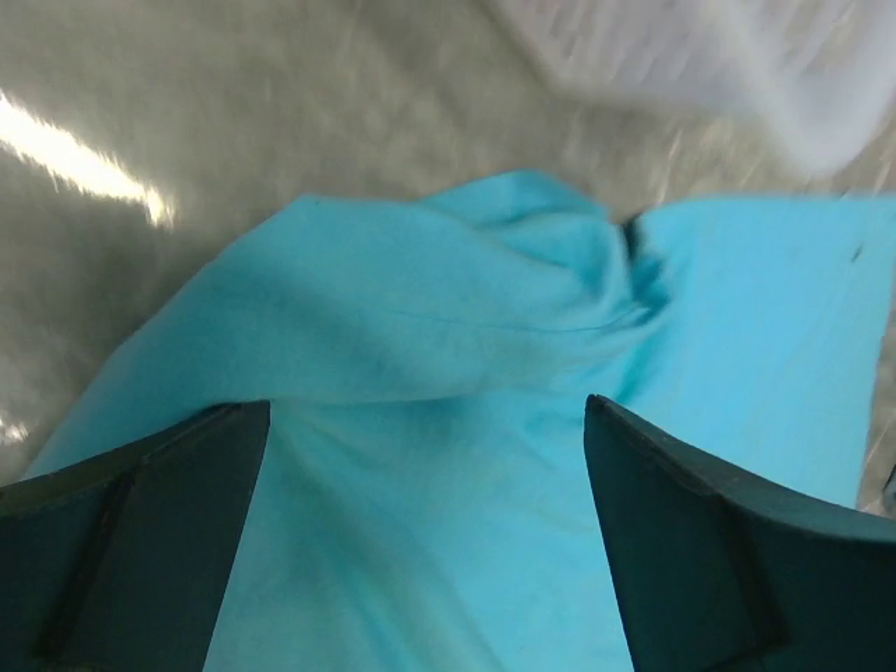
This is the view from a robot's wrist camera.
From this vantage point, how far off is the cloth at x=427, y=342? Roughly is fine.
8 inches
